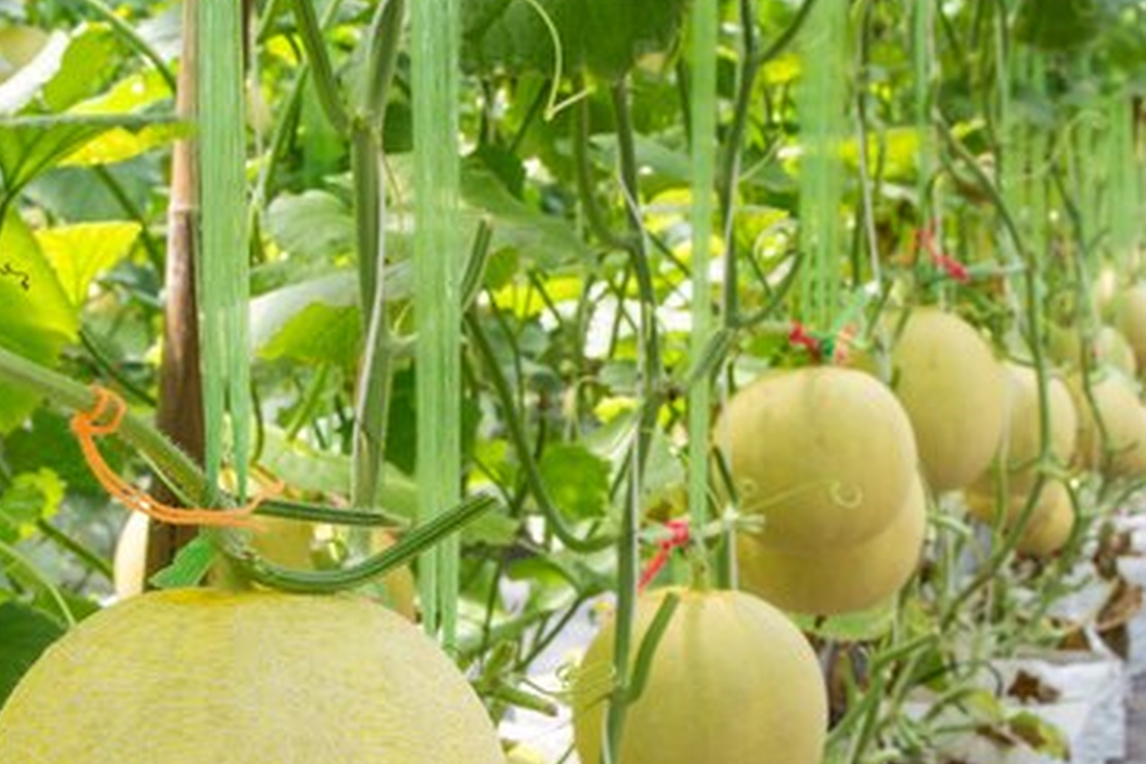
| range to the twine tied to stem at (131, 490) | 115 cm |
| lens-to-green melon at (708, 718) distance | 175 cm |
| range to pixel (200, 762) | 109 cm |
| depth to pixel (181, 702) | 110 cm |
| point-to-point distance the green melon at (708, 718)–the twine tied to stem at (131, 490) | 64 cm |
